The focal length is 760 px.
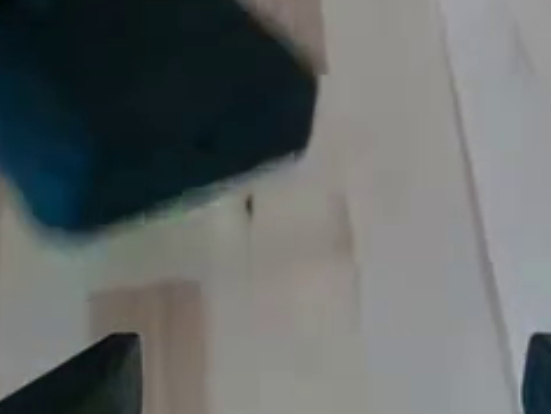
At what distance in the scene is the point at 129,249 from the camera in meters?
0.26

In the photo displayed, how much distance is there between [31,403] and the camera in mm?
80

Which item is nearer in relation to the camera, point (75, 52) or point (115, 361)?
point (115, 361)

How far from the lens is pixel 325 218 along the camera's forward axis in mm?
259

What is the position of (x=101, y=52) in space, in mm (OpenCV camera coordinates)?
(-33, -29, 143)

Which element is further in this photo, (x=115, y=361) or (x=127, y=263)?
(x=127, y=263)

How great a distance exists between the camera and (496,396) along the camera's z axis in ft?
0.75

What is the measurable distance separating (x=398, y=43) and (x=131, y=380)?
0.710ft

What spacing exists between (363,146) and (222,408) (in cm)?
10.2

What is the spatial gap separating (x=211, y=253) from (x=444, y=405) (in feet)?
0.30

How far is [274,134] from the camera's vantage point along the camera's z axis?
150 mm

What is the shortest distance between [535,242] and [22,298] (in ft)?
0.57

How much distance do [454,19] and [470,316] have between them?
0.12 metres

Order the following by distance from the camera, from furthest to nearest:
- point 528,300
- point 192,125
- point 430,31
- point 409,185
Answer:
point 430,31
point 409,185
point 528,300
point 192,125

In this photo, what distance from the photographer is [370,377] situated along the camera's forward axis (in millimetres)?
235

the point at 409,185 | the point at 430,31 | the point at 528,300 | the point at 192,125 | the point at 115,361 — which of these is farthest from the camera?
the point at 430,31

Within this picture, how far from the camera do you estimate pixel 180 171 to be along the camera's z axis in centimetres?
14.1

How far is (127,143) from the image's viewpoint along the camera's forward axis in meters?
0.13

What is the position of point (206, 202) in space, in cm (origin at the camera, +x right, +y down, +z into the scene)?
(-2.4, -0.1, 26.6)

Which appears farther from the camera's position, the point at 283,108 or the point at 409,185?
the point at 409,185

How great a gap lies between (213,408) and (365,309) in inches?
2.28

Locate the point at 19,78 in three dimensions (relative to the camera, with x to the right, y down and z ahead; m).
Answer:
(-0.047, -0.023, 0.138)

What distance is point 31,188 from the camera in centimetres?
13.3
